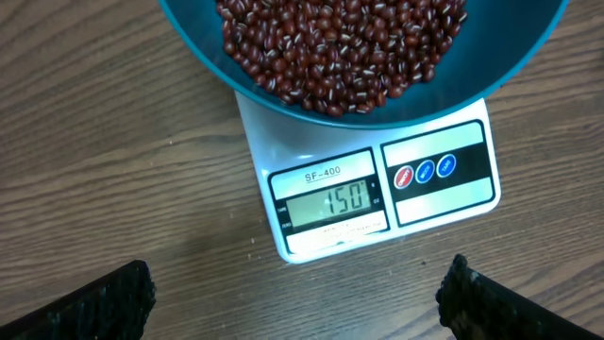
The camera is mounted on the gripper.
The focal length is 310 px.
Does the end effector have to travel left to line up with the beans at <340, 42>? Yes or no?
No.

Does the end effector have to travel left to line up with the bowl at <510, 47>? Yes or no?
No.

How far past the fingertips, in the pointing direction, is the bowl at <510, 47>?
6.3 centimeters.

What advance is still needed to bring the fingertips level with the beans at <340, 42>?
10.9 centimeters.

